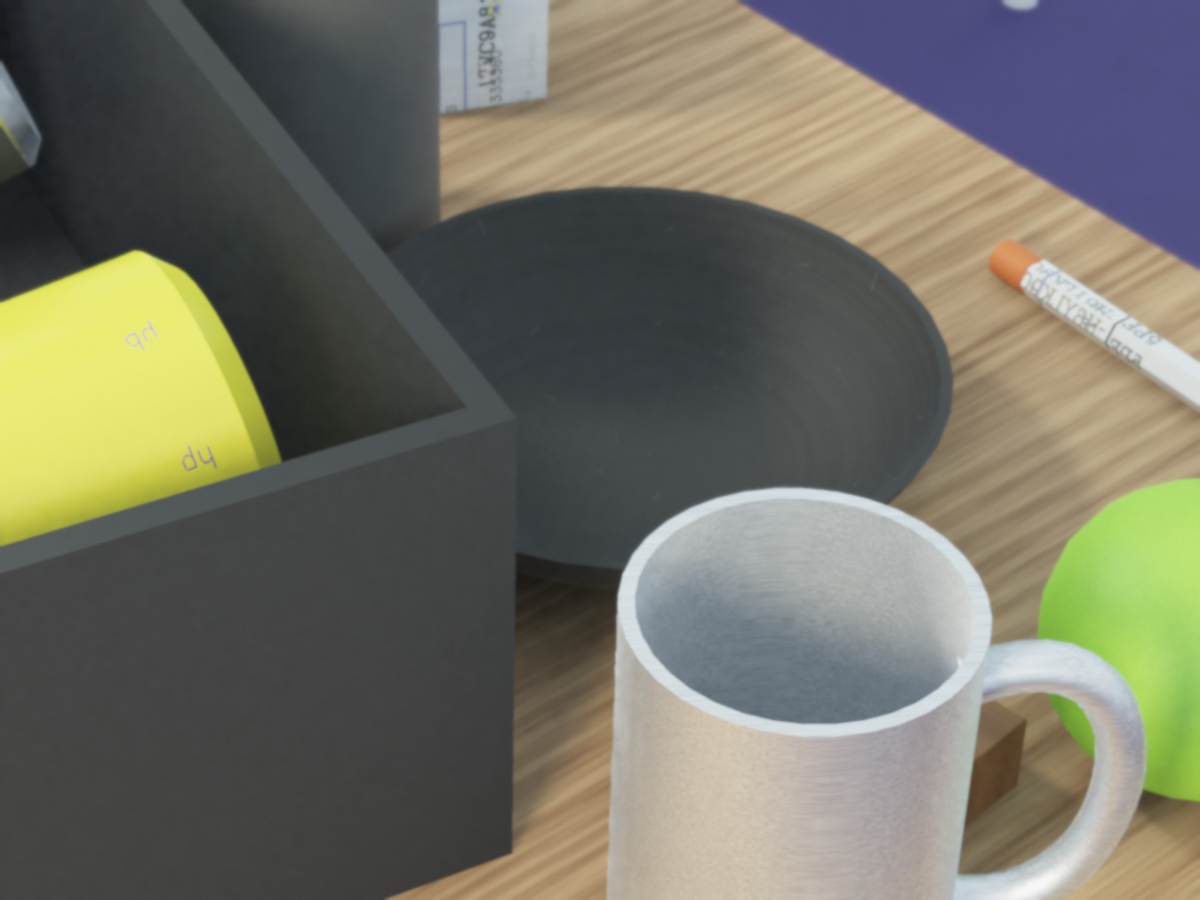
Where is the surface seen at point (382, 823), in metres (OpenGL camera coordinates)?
(-0.045, -0.078, -0.640)

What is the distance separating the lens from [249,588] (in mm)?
583

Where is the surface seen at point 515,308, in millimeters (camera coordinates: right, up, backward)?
(-22, 37, -799)

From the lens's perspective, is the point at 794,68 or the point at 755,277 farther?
the point at 794,68

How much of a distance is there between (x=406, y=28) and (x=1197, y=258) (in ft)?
4.882

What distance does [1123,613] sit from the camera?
25.55 inches

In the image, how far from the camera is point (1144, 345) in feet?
2.625

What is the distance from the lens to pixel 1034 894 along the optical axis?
61.9 centimetres

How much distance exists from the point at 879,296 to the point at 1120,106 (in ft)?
5.247

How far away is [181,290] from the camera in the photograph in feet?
2.049

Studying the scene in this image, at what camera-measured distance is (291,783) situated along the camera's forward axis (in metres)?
0.619

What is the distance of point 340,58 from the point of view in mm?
753

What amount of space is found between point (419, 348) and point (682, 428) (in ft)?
0.587

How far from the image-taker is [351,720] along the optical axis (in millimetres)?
617

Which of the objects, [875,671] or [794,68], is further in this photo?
[794,68]

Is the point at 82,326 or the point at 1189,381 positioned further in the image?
the point at 1189,381

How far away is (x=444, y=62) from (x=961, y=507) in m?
0.222
